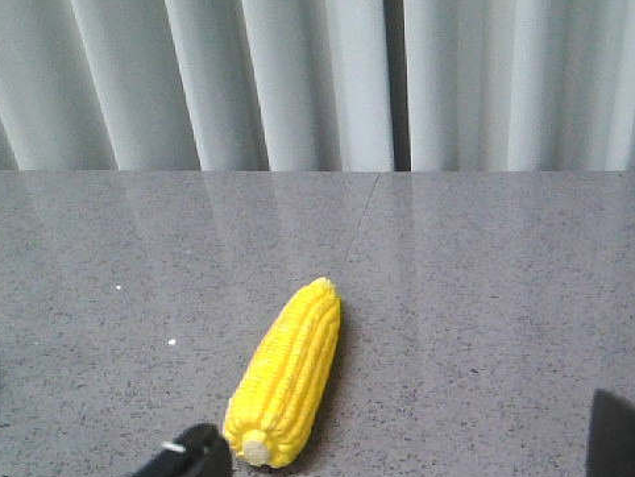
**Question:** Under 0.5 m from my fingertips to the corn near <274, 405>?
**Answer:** Yes.

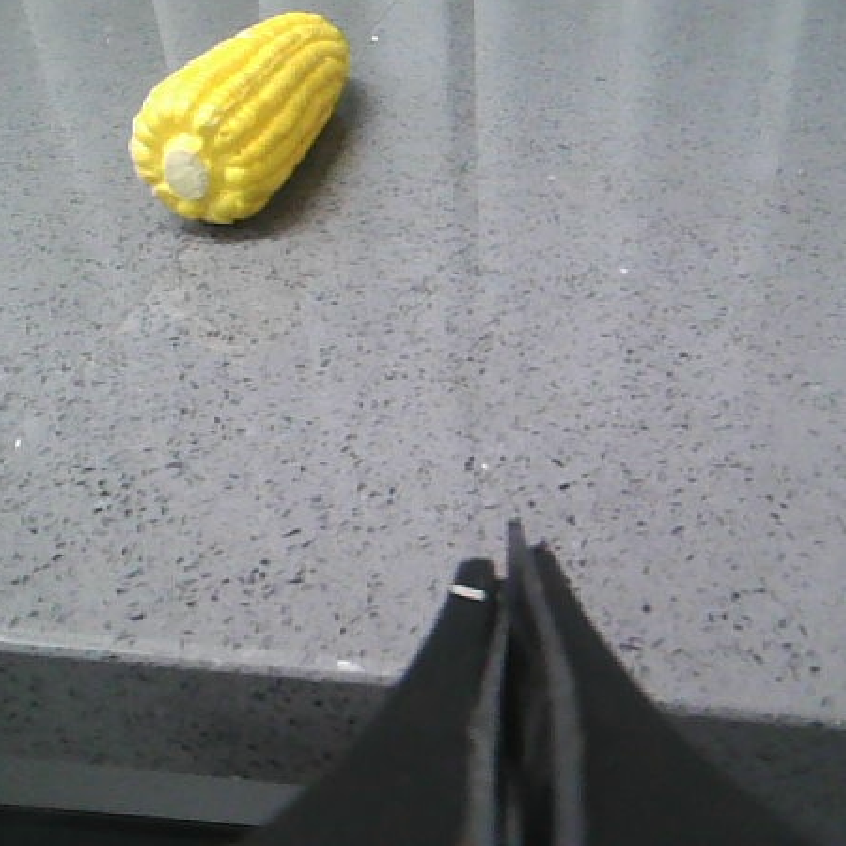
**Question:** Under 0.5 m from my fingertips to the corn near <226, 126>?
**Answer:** Yes.

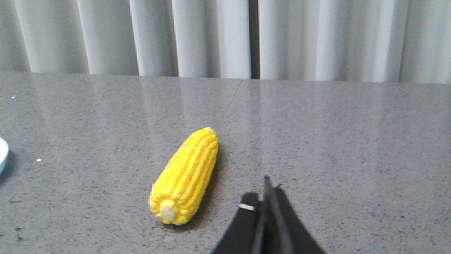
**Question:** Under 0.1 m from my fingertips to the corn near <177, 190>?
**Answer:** No.

